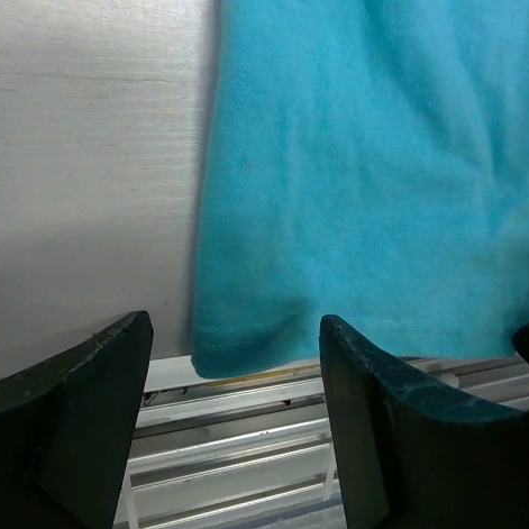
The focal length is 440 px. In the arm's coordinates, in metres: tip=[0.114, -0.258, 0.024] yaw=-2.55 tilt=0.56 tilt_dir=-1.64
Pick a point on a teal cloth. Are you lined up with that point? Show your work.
Teal cloth: pixel (410, 174)
Where the gripper would land: (229, 318)
Offset right in the image ~ 0.066 m
Offset up in the image ~ 0.045 m
Image right, in the arm's axes = (cos(yaw), sin(yaw)) = (cos(-2.55), sin(-2.55)) = (-0.830, -0.558)
Image up, in the arm's axes = (-sin(yaw), cos(yaw)) = (0.558, -0.830)
Move = offset right * image right + offset up * image up = 0.066 * (-0.830, -0.558) + 0.045 * (0.558, -0.830) = (-0.030, -0.074) m
Goal = tip + move = (0.114, -0.258) + (-0.030, -0.074) = (0.084, -0.332) m
Length of the move = sqrt((-0.030)**2 + (-0.074)**2) = 0.080 m
Lined up (within 0.02 m)? 0.080 >= 0.02, so no
